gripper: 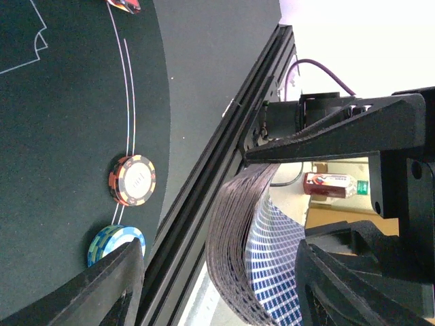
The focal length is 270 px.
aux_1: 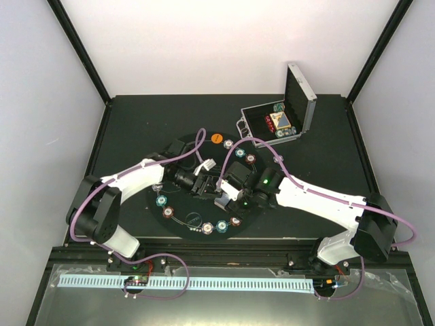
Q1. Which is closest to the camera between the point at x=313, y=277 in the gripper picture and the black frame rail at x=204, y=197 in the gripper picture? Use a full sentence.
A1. In the depth comparison of the point at x=313, y=277 in the gripper picture and the black frame rail at x=204, y=197 in the gripper picture, the closer one is the point at x=313, y=277 in the gripper picture.

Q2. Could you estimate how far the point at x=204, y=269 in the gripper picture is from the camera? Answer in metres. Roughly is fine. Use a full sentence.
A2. The point at x=204, y=269 in the gripper picture appears at a camera distance of 0.32 meters.

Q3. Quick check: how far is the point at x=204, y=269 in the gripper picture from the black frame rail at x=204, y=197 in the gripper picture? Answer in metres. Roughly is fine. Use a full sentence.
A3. From the point at x=204, y=269 in the gripper picture to the black frame rail at x=204, y=197 in the gripper picture it is 0.09 meters.

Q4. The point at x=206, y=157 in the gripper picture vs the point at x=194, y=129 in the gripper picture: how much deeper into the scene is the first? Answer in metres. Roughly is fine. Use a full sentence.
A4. The additional distance from the camera to the point at x=206, y=157 in the gripper picture, beyond the point at x=194, y=129 in the gripper picture, is 0.05 meters.

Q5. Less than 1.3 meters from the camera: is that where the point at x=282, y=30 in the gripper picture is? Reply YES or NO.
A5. YES

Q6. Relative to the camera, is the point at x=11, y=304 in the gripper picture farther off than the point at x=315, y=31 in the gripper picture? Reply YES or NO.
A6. NO

